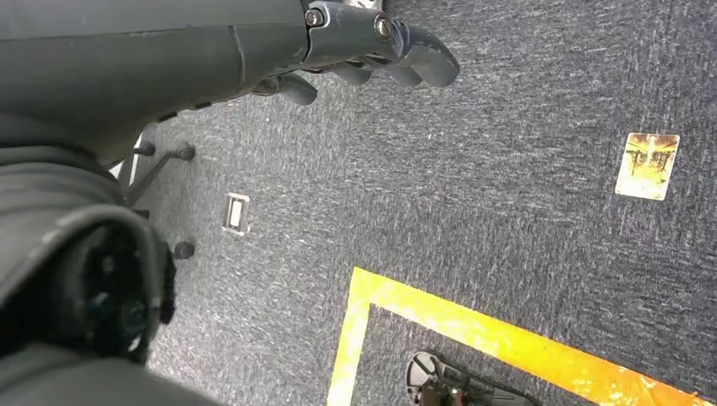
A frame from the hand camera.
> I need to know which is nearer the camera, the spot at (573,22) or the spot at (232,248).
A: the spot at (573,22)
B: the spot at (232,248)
A
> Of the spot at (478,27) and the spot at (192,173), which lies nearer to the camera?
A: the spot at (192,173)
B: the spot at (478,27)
B
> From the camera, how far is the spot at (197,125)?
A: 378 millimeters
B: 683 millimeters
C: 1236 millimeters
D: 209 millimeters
C
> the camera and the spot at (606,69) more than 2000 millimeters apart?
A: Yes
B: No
B
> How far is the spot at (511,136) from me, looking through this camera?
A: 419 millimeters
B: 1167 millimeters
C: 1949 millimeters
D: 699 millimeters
D
